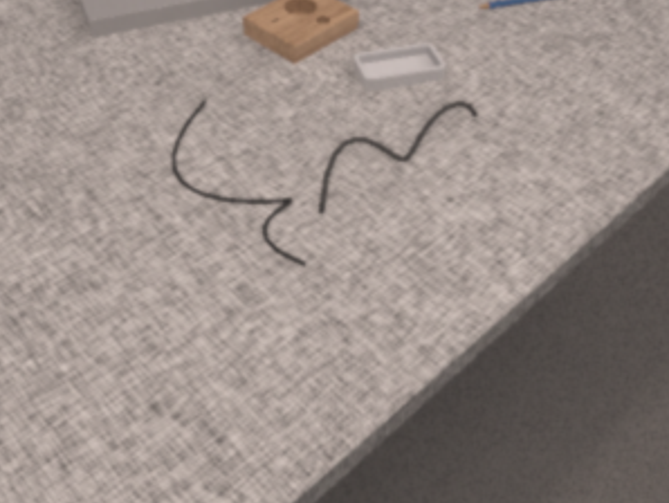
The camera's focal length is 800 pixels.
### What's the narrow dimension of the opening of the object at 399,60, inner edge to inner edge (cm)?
3.5 cm

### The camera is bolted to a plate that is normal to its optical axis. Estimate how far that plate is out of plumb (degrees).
48 degrees

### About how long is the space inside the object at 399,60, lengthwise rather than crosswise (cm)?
7.3 cm

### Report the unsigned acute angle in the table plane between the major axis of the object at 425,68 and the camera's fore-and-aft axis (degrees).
70 degrees

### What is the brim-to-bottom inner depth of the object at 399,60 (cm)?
1.0 cm

